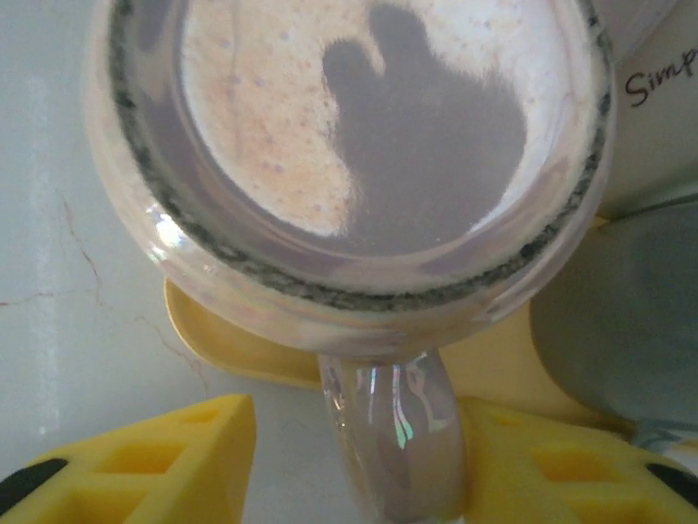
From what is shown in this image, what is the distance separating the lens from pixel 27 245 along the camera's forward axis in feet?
0.535

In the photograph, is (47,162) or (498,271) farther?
(47,162)

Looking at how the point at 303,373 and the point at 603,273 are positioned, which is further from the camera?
the point at 303,373

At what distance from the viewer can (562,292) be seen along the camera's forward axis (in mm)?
163

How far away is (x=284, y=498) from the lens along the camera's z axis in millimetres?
163

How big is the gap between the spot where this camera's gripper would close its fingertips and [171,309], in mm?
92

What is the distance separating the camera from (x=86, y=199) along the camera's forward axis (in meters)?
0.167

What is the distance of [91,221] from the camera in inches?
6.56

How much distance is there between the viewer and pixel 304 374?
0.539ft

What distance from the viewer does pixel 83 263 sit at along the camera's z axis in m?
0.165

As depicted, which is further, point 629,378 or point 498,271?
point 629,378

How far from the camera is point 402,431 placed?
76 mm

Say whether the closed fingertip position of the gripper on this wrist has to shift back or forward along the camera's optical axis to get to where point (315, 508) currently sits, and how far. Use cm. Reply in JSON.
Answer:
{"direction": "forward", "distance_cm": 7.0}

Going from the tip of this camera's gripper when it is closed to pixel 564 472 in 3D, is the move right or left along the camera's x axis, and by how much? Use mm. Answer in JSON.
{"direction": "right", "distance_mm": 35}

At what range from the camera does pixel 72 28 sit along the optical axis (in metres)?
0.174

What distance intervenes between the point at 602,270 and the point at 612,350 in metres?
0.027

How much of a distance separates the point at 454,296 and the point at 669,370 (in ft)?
0.331

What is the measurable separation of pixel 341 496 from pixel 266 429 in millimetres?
39

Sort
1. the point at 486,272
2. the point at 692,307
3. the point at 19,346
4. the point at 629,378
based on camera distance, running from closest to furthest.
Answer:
the point at 486,272 → the point at 692,307 → the point at 629,378 → the point at 19,346

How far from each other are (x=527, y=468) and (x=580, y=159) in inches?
1.87

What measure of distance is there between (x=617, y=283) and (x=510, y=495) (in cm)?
10.1

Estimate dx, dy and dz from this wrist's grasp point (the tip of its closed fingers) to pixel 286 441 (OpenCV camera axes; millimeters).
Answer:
(-25, 36, 72)

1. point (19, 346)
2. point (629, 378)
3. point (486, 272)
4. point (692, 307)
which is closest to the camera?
point (486, 272)

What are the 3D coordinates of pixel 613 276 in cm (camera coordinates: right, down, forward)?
(8.7, 0.5, 13.9)

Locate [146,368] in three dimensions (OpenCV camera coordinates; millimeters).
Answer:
(-77, 41, 163)

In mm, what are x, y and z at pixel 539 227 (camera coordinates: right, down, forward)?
(29, -5, 64)

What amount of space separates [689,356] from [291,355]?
125mm
